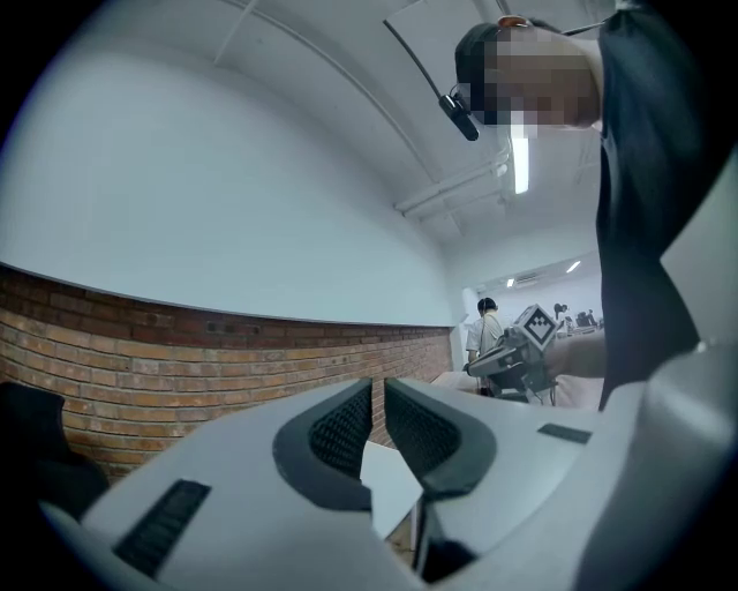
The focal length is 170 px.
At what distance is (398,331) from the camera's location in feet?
5.373

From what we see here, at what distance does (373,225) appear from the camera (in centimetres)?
145.8

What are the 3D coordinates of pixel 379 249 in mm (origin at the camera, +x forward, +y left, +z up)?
(1456, -81, 378)

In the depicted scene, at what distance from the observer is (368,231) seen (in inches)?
54.33

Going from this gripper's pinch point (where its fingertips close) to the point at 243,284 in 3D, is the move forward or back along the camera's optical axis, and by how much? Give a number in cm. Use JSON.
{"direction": "forward", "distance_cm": 48.3}

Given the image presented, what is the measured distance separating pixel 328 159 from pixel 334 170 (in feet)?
0.343

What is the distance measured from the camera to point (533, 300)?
322.0 cm

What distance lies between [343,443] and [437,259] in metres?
3.179

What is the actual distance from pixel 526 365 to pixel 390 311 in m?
1.111

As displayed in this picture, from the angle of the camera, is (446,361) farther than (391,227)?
Yes

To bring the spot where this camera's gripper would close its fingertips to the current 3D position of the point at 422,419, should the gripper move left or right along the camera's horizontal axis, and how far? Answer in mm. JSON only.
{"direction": "right", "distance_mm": 17}

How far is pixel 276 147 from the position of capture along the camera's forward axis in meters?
0.803

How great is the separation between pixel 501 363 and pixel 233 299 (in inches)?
32.36

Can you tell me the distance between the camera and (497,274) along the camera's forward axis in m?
2.637

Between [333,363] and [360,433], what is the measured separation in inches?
39.19

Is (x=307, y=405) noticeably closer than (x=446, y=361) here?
Yes

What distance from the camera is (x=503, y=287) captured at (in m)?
3.724

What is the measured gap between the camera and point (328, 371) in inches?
37.63

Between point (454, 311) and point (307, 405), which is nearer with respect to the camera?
point (307, 405)

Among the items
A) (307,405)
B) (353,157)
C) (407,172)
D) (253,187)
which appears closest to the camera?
(307,405)

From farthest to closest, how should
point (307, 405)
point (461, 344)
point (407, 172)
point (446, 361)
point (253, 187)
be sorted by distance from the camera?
point (461, 344), point (446, 361), point (407, 172), point (253, 187), point (307, 405)

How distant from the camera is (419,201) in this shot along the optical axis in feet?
6.368

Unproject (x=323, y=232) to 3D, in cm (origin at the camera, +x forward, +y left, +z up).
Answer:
(98.8, 28.1, 36.8)

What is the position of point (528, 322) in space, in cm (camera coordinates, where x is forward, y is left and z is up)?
(26.3, -30.2, -5.5)

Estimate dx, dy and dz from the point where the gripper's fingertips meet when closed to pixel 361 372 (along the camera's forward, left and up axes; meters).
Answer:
(1.047, 0.071, -0.495)

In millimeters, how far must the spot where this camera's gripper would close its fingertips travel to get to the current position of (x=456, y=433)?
62

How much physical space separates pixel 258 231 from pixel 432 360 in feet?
7.512
